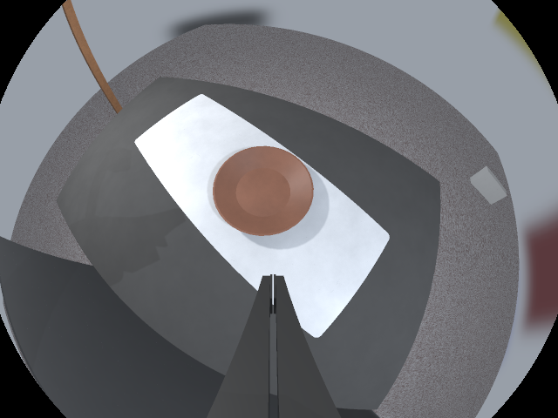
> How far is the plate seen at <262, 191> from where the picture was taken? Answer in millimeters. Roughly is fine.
~313mm
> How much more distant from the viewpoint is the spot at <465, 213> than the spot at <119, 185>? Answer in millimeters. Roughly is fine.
~1073mm
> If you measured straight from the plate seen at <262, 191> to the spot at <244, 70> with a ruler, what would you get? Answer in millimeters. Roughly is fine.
~2395mm
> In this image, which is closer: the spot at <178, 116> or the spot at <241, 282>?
The spot at <241, 282>
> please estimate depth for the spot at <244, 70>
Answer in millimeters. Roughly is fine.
~1898mm
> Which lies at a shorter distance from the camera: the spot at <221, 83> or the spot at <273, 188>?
The spot at <273, 188>
